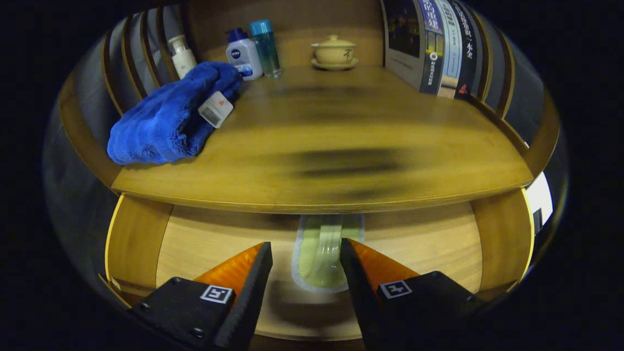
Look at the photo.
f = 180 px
[request] Is it point column 178, row 169 or point column 253, row 104 that's farther from the camera?
[reply] point column 253, row 104
[request] Is it point column 230, row 212 or point column 416, row 154 that's farther from the camera?
[reply] point column 230, row 212
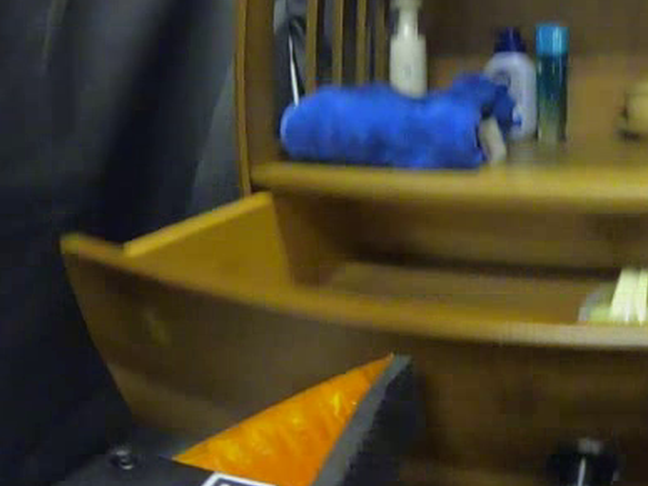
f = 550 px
[request] Is it point column 446, row 147 or point column 575, row 9 that's farther from the camera?
[reply] point column 575, row 9
[request] Is it point column 538, row 167 or point column 333, row 279 that's farther from the camera?
[reply] point column 333, row 279
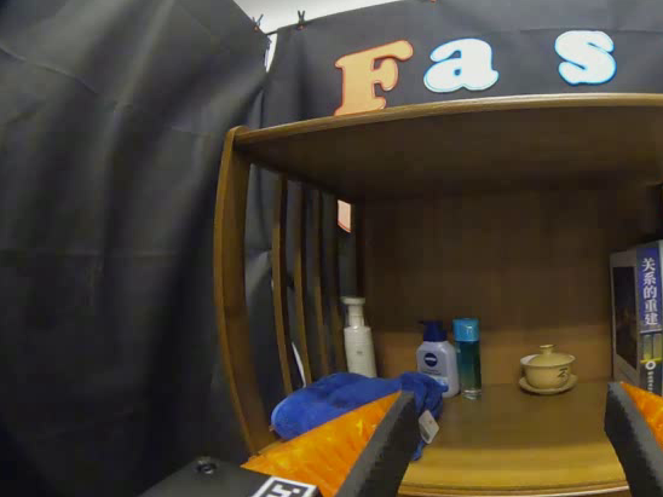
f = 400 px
[request] Is it point column 547, row 273 or point column 532, row 151 that's farther from the camera?
[reply] point column 547, row 273
[request] Is it point column 312, row 161 or point column 552, row 148 that's farther from the camera?
[reply] point column 312, row 161
